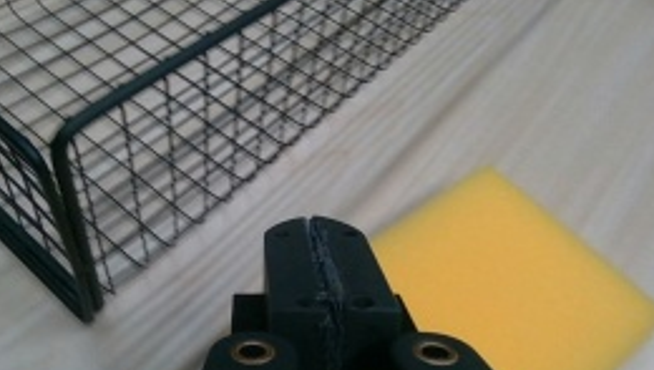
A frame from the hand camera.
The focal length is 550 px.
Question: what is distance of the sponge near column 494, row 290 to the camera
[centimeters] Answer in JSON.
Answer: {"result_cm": 18.4}

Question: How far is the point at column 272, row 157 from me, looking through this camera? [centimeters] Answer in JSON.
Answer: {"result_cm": 21.2}

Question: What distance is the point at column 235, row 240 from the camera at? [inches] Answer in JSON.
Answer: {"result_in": 7.4}

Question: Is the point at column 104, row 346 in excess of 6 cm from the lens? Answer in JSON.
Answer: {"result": true}

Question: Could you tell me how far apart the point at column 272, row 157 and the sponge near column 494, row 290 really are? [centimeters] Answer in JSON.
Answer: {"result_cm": 9.2}

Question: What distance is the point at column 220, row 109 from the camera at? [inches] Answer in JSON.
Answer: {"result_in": 8.9}

